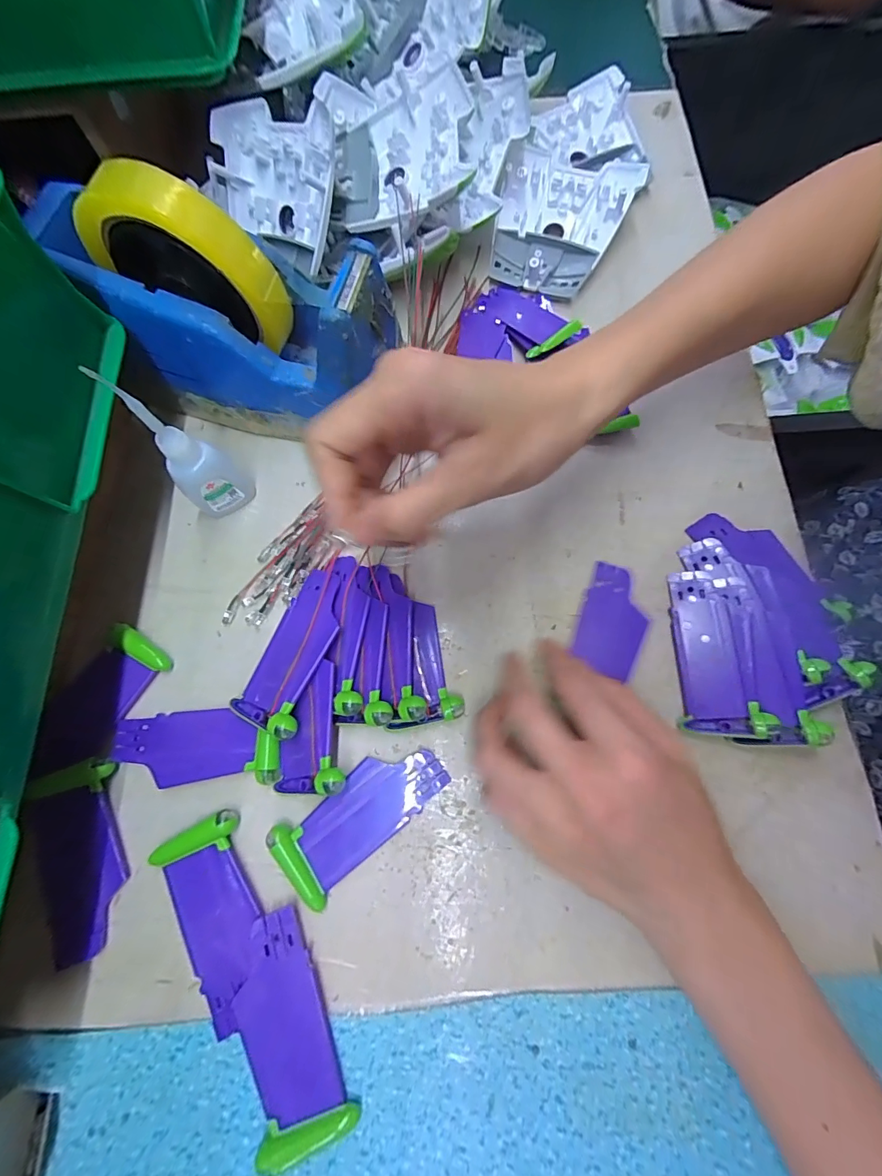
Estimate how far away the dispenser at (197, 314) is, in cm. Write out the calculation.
Edge pixels: (23, 217), (393, 347)
True span ≈ 22.5 cm
Span in pixels = √((393 − 23)² + (347 − 217)²) = 392 px
Focal length ≈ 440 px
Depth = focal length × true span ÷ span in pixels = 440 × 22.5 ÷ 392 = 25.3 cm
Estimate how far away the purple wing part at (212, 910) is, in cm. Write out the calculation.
Edge pixels: (164, 841), (237, 1031)
True span ≈ 9.9 cm
Span in pixels = √((237 − 164)² + (1031 − 841)²) = 204 px
Depth = focal length × true span ÷ span in pixels = 440 × 9.9 ÷ 204 = 21.4 cm
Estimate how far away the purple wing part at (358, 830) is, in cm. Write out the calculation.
Edge pixels: (431, 752), (294, 891)
True span ≈ 10.1 cm
Span in pixels = √((431 − 294)² + (891 − 752)²) = 195 px
Depth = focal length × true span ÷ span in pixels = 440 × 10.1 ÷ 195 = 22.8 cm
